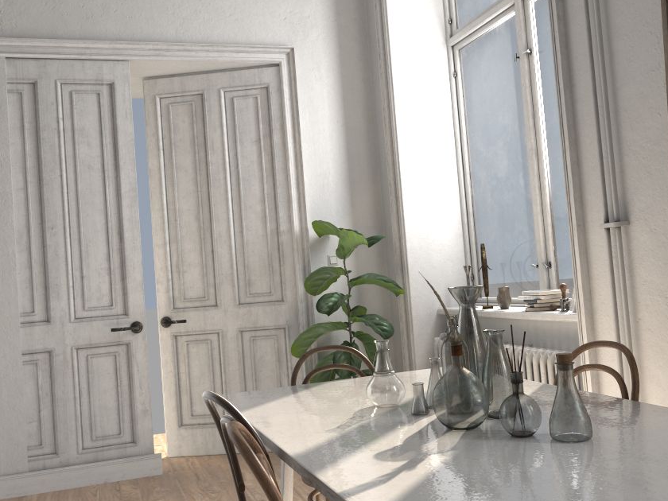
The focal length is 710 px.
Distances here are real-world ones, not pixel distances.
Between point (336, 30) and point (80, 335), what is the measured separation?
2.88 meters

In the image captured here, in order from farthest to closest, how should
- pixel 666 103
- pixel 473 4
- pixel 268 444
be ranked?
pixel 473 4
pixel 666 103
pixel 268 444

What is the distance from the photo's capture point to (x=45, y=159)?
461 centimetres

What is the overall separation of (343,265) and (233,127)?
1303mm

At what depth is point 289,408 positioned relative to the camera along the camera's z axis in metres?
2.47

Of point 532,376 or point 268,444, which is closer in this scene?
point 268,444

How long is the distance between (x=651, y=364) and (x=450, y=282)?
89.1 inches

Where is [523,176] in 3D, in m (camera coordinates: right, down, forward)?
(1.20, -0.47, 4.49)

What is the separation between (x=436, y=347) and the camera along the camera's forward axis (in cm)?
487

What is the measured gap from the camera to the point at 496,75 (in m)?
4.71

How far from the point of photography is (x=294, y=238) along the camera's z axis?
5.10 meters

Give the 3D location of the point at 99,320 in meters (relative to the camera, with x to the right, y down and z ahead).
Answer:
(-1.56, 0.47, 4.66)

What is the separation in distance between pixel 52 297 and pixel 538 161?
3.20 m

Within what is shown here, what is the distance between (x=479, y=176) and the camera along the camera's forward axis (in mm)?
4991

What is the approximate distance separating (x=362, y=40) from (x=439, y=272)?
1871mm

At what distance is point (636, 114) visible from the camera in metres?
2.88

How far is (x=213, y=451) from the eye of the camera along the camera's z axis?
512cm

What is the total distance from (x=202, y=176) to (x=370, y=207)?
128 cm

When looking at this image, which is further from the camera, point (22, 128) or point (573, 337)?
point (22, 128)

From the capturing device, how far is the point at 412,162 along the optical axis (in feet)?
16.6

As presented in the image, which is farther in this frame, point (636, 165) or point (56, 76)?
point (56, 76)

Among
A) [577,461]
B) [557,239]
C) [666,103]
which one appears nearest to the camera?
[577,461]

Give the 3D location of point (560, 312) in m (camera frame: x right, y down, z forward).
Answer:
(1.21, 0.33, 3.82)
